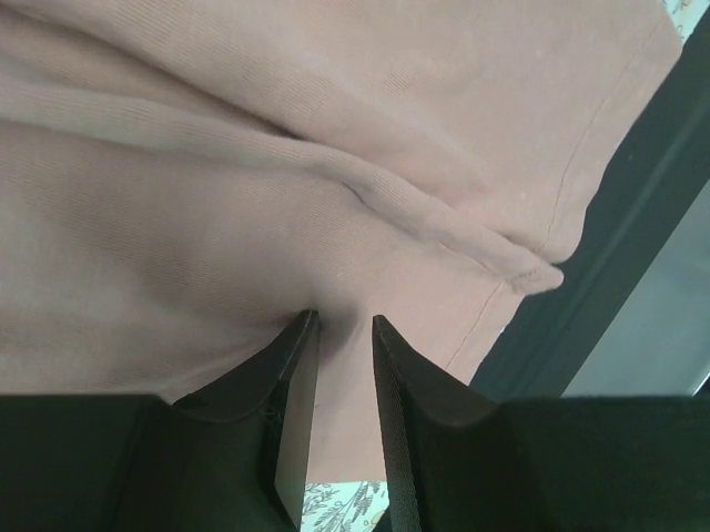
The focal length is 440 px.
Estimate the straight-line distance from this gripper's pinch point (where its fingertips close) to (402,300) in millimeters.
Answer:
35

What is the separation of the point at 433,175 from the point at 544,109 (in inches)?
2.38

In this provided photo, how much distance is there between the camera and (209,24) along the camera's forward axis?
96 millimetres

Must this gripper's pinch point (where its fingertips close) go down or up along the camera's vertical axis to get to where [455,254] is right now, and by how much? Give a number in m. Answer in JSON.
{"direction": "up", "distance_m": 0.024}

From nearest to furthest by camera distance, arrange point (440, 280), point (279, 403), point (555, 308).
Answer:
point (279, 403), point (440, 280), point (555, 308)

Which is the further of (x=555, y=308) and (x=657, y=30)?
(x=555, y=308)

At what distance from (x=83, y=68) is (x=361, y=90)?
0.220ft

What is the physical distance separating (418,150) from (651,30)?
0.134 meters

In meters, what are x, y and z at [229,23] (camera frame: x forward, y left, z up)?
(0.098, 0.027, 0.056)

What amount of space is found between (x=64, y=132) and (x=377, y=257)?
99 millimetres

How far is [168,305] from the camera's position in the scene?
0.122 m

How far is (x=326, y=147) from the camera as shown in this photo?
121mm

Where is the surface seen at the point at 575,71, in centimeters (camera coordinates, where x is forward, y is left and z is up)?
(17.0, -9.1, 7.9)

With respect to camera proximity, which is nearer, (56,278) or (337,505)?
(56,278)

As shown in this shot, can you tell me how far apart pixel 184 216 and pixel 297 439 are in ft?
0.207

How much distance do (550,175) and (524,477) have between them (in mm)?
186

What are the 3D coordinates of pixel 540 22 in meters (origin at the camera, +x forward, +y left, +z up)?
(0.149, -0.068, 0.086)

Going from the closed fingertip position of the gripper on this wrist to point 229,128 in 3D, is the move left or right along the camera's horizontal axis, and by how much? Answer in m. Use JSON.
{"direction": "left", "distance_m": 0.027}

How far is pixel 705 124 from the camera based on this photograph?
250 millimetres

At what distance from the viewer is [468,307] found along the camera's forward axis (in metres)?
0.202

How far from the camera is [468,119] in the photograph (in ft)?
0.493

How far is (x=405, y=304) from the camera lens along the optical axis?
6.91 inches

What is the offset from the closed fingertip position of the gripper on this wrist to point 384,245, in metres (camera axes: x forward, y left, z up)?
(0.005, -0.015, 0.027)

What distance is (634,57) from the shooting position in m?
0.186

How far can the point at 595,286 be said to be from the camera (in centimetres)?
26.5

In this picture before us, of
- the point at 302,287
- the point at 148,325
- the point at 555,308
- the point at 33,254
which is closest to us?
the point at 33,254

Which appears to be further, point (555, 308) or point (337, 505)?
point (555, 308)
